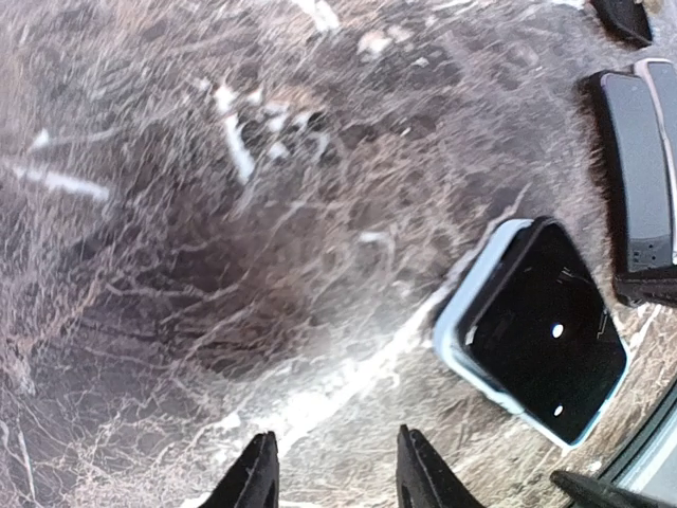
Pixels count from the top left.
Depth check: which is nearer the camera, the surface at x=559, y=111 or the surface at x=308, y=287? the surface at x=308, y=287
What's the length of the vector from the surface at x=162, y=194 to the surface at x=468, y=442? 18.3cm
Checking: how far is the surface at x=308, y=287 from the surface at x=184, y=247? 4.9cm
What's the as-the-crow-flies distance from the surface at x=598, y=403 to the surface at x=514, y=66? 20.2cm
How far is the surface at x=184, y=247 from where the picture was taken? 12.6cm
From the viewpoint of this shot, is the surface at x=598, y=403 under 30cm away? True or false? true
